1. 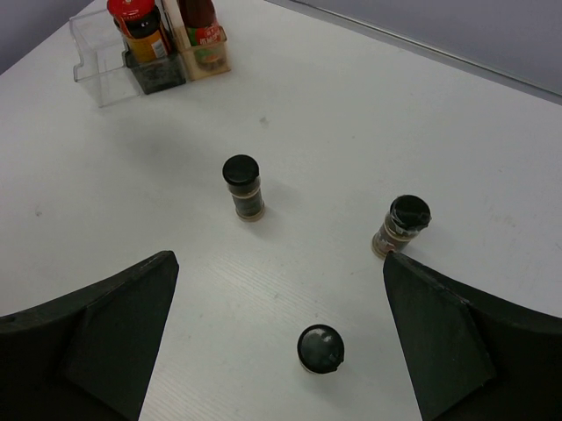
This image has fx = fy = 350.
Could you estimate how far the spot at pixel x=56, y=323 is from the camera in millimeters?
72
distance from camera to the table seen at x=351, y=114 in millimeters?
541
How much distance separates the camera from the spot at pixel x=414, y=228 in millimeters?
345
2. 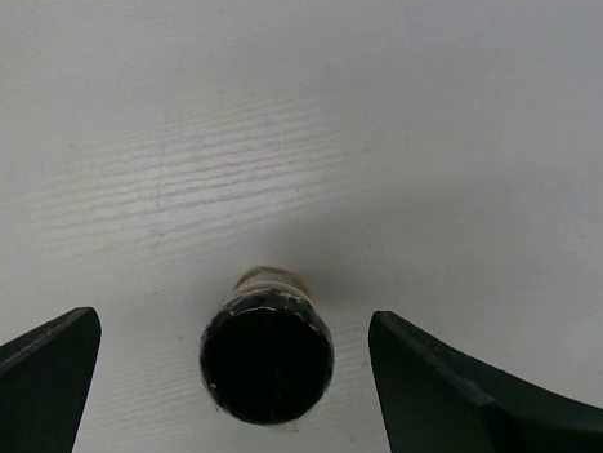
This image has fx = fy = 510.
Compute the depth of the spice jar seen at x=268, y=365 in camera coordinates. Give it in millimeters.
144
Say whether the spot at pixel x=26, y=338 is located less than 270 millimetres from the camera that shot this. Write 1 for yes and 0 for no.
1
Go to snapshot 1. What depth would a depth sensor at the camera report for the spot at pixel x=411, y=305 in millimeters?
116
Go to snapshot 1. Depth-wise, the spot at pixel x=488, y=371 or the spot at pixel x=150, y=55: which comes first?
spot at pixel x=488, y=371
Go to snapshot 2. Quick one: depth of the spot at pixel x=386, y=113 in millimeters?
251
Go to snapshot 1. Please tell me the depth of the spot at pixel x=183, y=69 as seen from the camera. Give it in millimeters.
559
